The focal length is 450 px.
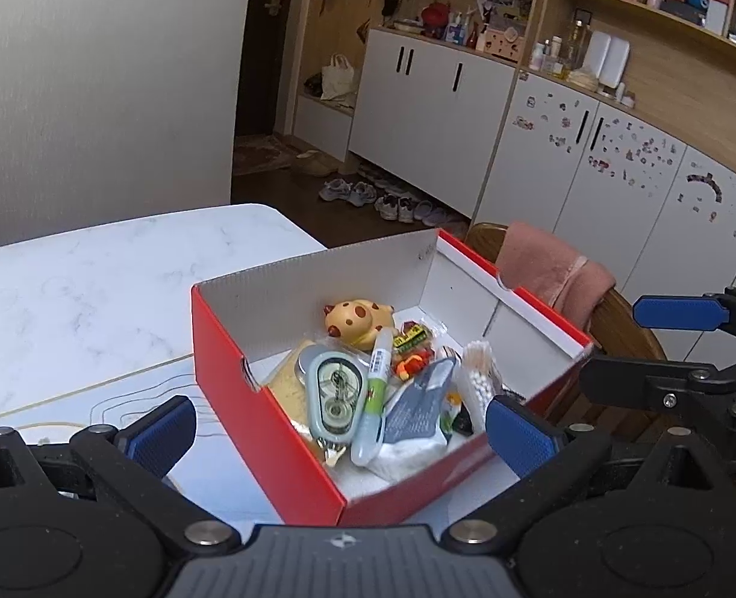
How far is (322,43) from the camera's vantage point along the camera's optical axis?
108.40 inches

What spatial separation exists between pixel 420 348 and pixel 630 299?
1.622 m

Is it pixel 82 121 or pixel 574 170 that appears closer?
pixel 82 121

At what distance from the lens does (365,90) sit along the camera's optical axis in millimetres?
2459

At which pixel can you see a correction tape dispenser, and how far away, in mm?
[336, 395], 347 mm

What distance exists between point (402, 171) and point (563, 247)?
1.898 metres

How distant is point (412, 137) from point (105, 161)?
5.413ft

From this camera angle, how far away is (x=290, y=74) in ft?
9.410

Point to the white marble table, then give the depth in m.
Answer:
[46,288], 0.431 m

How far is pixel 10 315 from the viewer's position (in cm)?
38.3

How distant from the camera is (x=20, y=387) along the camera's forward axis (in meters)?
0.323

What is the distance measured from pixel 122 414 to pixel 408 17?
2.717 m

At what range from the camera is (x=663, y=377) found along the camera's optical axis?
136 mm

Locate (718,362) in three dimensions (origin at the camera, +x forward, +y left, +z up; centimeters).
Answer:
(140.8, -142.8, -25.9)

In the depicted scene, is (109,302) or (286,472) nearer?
(286,472)

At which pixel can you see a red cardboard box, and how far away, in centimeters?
[250, 397], 28.0 centimeters

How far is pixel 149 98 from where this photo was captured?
1076 mm

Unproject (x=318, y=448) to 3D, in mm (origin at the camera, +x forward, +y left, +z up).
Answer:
(336, 37, -116)

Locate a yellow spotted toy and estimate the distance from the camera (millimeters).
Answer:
(359, 318), 420 millimeters

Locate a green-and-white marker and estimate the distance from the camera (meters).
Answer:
(374, 397), 0.364 meters

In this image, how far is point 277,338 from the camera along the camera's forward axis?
423mm

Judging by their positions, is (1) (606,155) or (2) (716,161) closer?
(2) (716,161)

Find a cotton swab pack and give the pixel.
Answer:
(482, 388)
